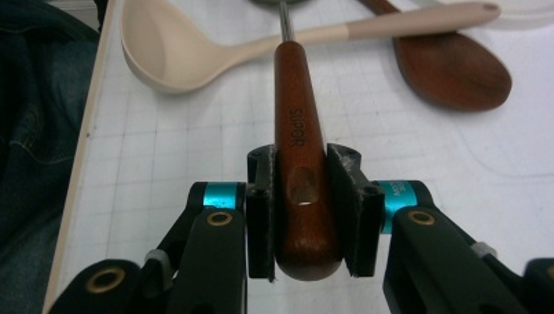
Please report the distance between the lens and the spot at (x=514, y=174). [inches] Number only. 8.2
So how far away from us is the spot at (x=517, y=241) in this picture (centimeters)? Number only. 18.7
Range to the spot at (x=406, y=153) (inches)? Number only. 8.4
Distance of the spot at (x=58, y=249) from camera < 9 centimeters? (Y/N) N
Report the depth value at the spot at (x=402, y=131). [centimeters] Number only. 22.2
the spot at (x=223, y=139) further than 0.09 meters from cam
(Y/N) Y
